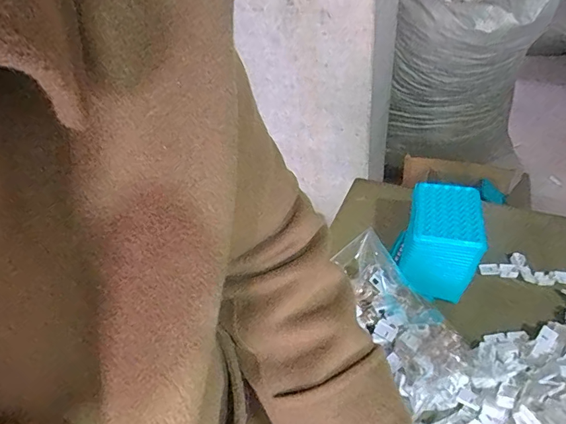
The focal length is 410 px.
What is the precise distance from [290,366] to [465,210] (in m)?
0.41

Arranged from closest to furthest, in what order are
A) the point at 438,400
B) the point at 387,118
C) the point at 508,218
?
the point at 438,400 < the point at 508,218 < the point at 387,118

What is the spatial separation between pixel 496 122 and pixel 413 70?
475 millimetres

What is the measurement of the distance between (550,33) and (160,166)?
9.040ft

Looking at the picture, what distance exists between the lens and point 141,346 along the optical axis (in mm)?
165

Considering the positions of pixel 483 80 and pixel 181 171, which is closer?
pixel 181 171

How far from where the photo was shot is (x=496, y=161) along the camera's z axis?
1699mm

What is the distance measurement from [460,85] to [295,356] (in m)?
1.36

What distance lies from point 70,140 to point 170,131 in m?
0.04

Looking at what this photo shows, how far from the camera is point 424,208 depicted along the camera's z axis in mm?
608

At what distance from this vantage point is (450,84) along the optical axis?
4.564 feet

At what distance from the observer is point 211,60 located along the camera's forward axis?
164 millimetres

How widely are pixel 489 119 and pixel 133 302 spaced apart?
1.72 metres

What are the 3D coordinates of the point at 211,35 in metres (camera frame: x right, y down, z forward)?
(-0.028, -0.070, 0.164)

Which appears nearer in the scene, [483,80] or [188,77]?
[188,77]

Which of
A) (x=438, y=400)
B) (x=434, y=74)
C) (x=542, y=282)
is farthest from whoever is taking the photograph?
(x=434, y=74)

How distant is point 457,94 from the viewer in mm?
1463

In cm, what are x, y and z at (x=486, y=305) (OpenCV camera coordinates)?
(31.1, 14.3, 63.2)

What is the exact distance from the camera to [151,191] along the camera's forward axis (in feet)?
0.54

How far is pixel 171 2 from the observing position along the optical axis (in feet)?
0.53

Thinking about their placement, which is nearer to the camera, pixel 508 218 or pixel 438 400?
pixel 438 400

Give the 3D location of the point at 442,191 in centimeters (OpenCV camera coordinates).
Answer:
(24.2, -3.1, 62.7)

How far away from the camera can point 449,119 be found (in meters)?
1.62
